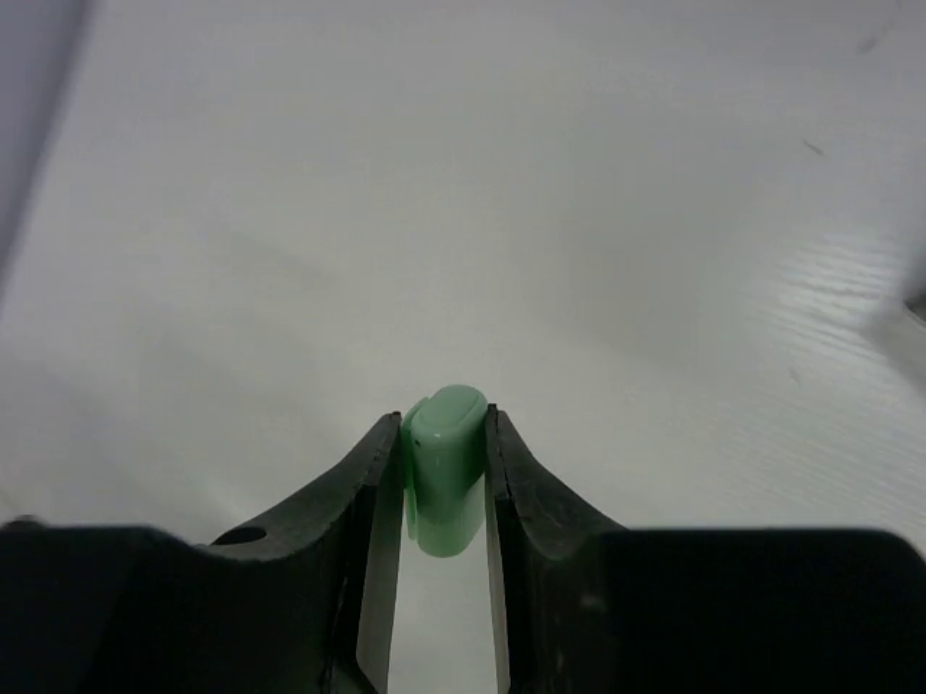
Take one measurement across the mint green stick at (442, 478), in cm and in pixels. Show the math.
Actual span ~ 4.3 cm
Opposite edges: (440, 556), (445, 388)
Apparent span = sqrt((445 - 440)**2 + (556 - 388)**2) = 168 px
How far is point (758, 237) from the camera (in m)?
0.265
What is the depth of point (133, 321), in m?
0.462
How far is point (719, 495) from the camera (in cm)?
26.2
